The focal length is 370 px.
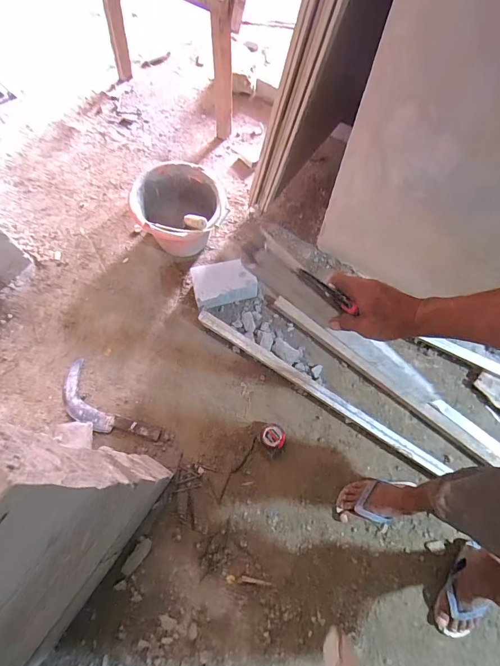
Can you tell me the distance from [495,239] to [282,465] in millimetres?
800

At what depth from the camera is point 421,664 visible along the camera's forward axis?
0.908 metres

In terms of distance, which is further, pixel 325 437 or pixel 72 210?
pixel 72 210

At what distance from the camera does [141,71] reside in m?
1.673

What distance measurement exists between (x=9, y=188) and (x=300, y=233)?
1120 mm

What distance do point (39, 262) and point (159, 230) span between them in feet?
1.650

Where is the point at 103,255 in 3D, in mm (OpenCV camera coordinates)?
(-521, -274, 1306)

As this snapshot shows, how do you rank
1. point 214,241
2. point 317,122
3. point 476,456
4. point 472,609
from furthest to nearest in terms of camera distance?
point 214,241
point 317,122
point 476,456
point 472,609

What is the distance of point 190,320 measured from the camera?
47.88 inches

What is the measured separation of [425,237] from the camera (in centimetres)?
99.7

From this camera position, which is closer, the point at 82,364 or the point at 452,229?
the point at 452,229

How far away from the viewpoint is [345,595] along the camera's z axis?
0.953 m

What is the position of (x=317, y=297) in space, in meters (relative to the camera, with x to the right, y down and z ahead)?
(0.086, -0.045, 0.468)

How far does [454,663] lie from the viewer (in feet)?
2.970

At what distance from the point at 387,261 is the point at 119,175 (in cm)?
106.2

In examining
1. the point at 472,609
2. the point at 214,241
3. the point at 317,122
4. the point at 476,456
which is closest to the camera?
the point at 472,609

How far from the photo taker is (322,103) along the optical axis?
109.5 cm

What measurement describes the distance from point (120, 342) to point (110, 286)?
21.4 cm

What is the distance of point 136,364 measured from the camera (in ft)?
3.813

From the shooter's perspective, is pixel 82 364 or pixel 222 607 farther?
pixel 82 364

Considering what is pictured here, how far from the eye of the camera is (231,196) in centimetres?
140.4

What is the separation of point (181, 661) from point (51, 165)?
5.532 feet

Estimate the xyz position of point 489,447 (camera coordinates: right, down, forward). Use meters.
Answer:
(0.680, 0.325, 1.048)
